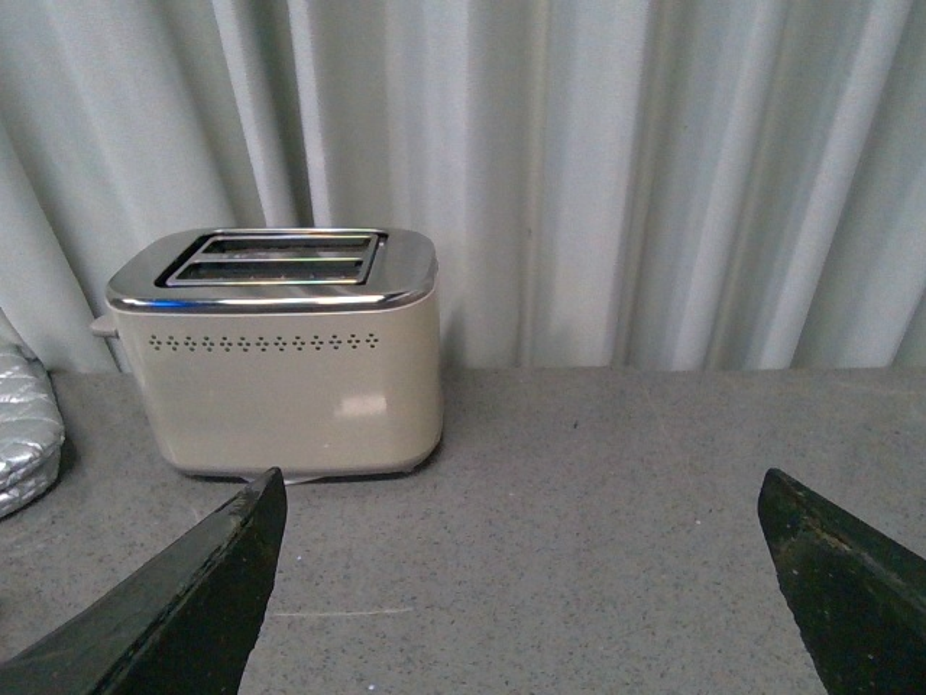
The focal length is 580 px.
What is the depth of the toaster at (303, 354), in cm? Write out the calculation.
Real span: about 23.8 cm
Edge pixels: (129, 356), (439, 353)
Span in the image = sqrt((439 - 129)^2 + (356 - 353)^2) = 310 px
Depth = focal length * real span / span in the image = 580 * 23.8 / 310 = 44.5 cm
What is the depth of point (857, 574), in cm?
7.7
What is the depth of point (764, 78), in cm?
51.2
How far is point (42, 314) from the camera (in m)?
0.624
